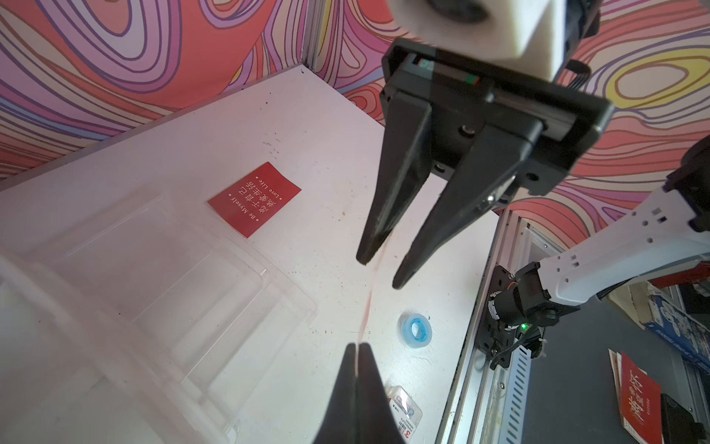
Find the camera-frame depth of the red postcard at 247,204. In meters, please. 0.464
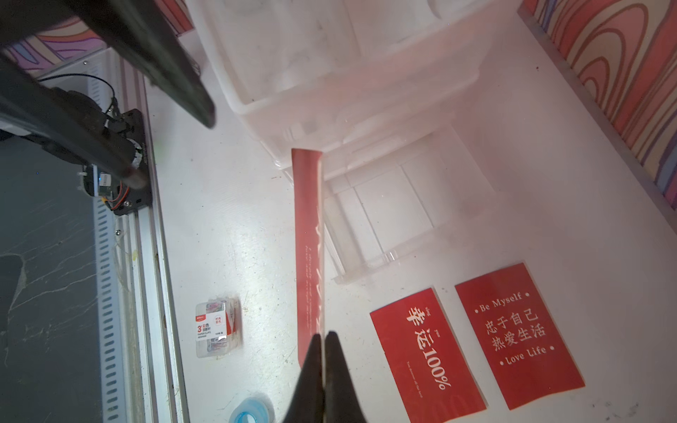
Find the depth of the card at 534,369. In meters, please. 0.299
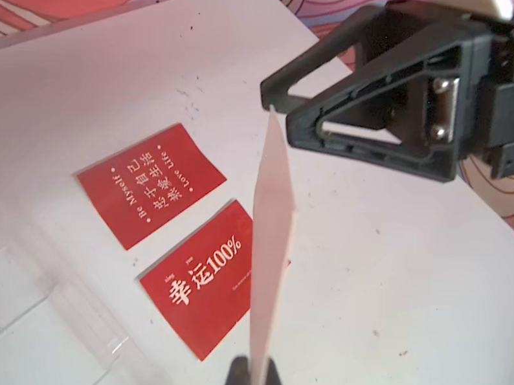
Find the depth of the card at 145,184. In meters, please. 0.491
